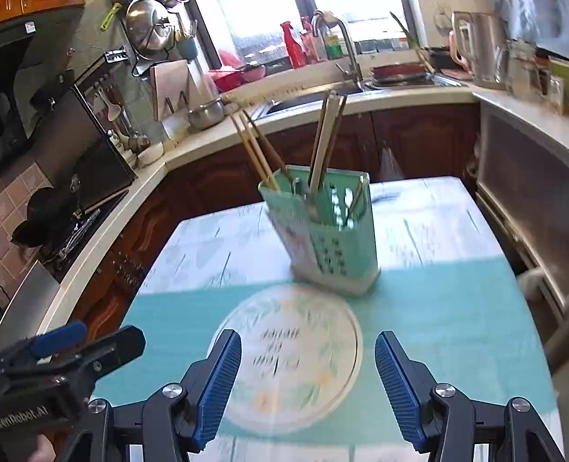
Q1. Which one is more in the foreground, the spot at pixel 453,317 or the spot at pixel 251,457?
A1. the spot at pixel 251,457

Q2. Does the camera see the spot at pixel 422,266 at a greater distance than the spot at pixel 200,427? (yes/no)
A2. yes

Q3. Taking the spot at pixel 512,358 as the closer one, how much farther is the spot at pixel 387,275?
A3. ~167 millimetres

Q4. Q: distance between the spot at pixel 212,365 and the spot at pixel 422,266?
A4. ~362 millimetres

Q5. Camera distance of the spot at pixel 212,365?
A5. ~85 millimetres

